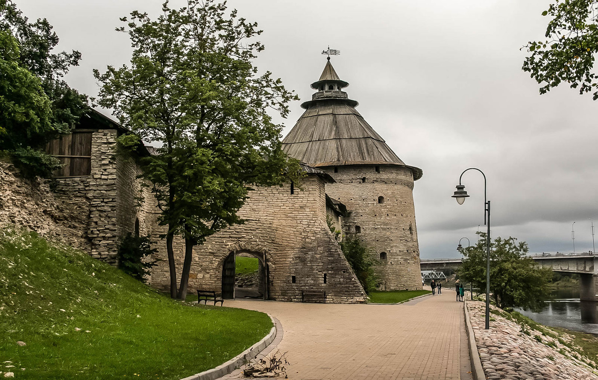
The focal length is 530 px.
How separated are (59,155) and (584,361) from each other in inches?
823

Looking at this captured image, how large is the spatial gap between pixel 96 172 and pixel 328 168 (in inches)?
1111

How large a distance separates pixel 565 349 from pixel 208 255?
17.3 metres

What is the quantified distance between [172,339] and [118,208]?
10.1 m

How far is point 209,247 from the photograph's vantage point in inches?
1131

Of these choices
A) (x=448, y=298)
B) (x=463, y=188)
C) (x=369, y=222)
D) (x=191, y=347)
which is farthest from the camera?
(x=369, y=222)

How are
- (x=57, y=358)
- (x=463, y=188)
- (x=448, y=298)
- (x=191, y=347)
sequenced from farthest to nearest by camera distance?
(x=448, y=298), (x=463, y=188), (x=191, y=347), (x=57, y=358)

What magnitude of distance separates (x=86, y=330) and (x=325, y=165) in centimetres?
3624

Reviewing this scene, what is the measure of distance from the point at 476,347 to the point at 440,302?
61.3ft

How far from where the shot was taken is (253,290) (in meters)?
40.1

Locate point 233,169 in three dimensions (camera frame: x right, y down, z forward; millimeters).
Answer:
(-2617, -832, 21469)

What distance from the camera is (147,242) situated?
2181cm

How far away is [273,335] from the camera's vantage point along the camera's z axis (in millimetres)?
14289

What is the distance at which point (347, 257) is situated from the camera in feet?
120

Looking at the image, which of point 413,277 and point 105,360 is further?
point 413,277

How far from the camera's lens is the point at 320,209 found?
30.5 meters

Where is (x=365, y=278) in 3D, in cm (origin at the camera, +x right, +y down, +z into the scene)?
(448, 594, 3600)

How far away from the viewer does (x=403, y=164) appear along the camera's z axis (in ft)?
153

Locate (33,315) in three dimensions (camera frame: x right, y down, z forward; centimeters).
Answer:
(-540, 256, 1086)

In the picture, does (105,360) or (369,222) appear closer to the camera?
(105,360)

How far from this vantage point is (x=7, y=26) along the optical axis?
19062 millimetres

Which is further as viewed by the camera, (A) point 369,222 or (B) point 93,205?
(A) point 369,222

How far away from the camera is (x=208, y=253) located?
28672 millimetres
